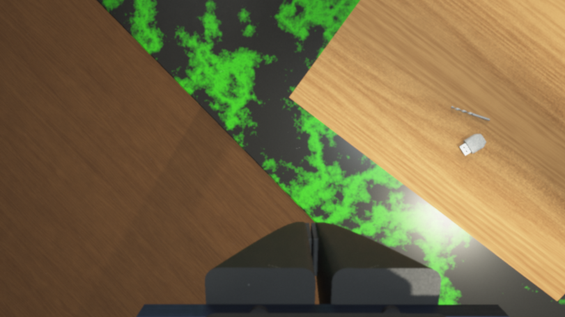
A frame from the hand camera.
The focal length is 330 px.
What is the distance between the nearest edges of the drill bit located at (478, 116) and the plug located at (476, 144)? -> 2 cm
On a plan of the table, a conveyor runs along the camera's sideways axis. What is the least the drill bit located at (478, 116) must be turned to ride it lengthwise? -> 19 degrees
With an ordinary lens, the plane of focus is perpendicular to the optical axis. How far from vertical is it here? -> 79 degrees
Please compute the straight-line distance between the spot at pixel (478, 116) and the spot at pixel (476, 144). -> 4 cm
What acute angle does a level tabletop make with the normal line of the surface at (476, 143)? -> 90 degrees
